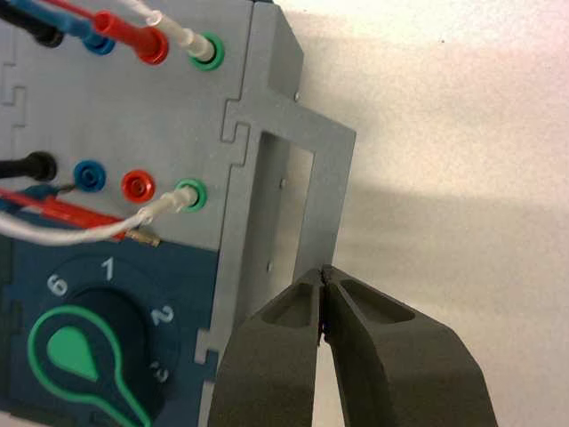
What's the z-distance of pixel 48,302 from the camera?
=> about 0.180 m
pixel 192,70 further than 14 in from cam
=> no
